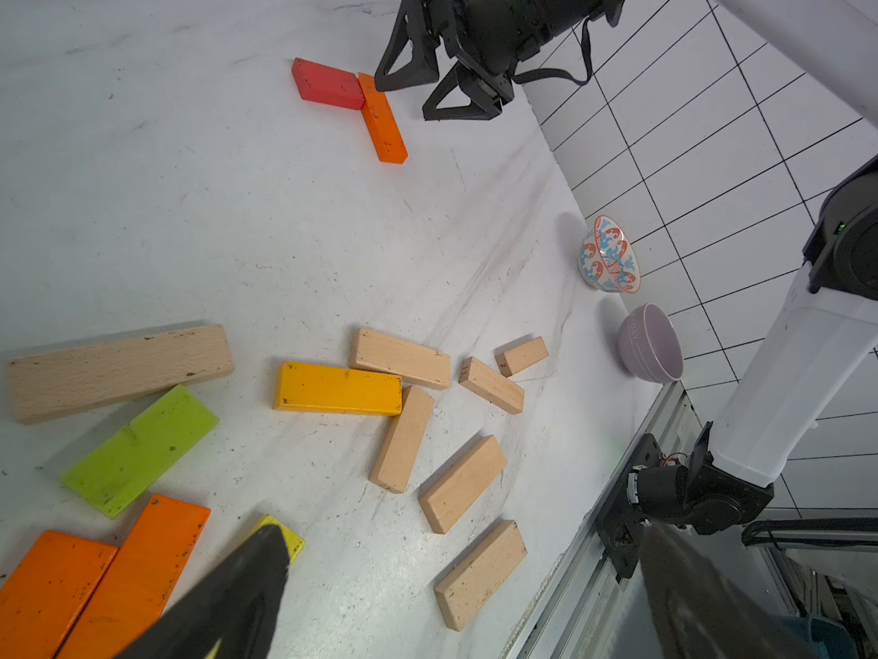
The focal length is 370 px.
How far across, left or right, is the long natural-wood block @ x=72, y=380 from the jaws? -> 18.9 cm left
Do I correct left or right to get aligned with the green block @ x=127, y=463? -> left
Give the lateral move that would center the gripper on the yellow rectangular wooden block @ x=313, y=387. -> 9.6 cm left
